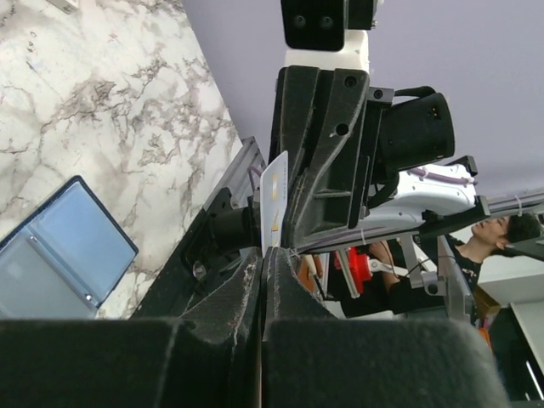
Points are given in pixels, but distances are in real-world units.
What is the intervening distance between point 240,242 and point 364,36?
0.362m

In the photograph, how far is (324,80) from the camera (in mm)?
229

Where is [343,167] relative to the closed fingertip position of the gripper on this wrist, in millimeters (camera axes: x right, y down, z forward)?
(47, -44, 84)

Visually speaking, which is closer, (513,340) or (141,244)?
(141,244)

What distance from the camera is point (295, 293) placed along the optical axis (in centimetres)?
9.4

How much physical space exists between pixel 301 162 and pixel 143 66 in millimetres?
396

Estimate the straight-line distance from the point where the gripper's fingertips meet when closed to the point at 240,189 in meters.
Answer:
0.565

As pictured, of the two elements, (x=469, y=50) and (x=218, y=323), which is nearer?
(x=218, y=323)

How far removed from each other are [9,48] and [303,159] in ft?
0.966

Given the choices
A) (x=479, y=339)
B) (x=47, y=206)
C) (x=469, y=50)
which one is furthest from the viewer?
(x=469, y=50)

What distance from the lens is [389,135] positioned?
0.300 m

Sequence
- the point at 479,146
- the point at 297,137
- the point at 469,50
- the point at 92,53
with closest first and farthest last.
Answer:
the point at 297,137 → the point at 92,53 → the point at 469,50 → the point at 479,146

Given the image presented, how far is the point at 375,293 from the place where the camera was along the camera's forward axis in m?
1.671

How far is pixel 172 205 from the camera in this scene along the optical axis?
1.636 ft

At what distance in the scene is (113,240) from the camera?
14.66 inches

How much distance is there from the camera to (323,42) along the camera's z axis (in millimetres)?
246

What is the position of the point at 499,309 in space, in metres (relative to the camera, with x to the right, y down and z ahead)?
(1.809, 0.842, 2.829)

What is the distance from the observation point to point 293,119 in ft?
0.724

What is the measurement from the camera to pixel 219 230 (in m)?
0.551

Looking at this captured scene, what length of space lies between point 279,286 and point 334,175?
5.70 inches

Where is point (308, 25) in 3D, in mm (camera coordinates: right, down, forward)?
(24, -117, 240)

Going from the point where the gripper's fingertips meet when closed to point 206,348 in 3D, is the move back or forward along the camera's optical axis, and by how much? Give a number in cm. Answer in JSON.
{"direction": "back", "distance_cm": 10.6}

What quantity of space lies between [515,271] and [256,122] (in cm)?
269.2

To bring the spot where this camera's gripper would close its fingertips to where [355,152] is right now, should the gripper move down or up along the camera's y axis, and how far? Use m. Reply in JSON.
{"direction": "up", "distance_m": 0.053}

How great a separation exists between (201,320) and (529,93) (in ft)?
2.625

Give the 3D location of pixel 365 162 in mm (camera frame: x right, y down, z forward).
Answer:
(62, -27, 241)
